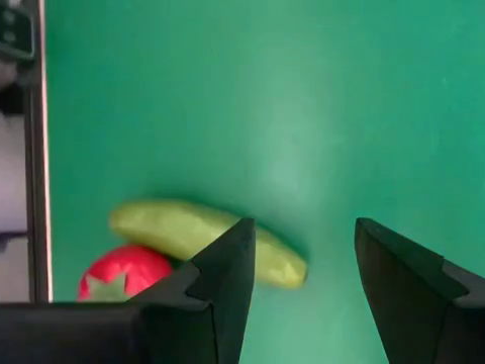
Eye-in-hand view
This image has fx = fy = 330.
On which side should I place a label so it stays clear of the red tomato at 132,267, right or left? Right
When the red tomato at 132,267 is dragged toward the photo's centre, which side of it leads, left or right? Right
